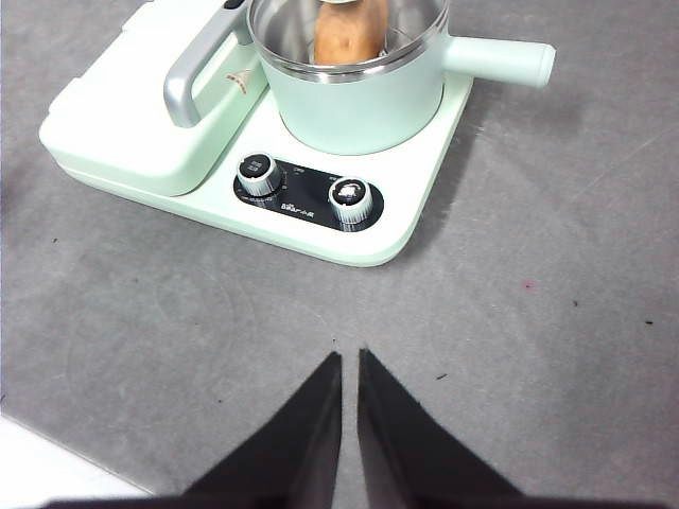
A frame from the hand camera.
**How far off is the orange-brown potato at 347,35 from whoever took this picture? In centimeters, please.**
Roughly 37.7 centimeters.

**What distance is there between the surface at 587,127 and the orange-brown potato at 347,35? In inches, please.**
I get 9.9 inches.

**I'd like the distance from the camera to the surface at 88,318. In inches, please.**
Estimated at 17.1 inches.

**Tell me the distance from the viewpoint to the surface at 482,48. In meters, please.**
Estimated at 0.366 meters.

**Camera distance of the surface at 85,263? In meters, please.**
Depth: 0.466 meters.

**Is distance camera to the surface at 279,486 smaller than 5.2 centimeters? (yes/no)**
no

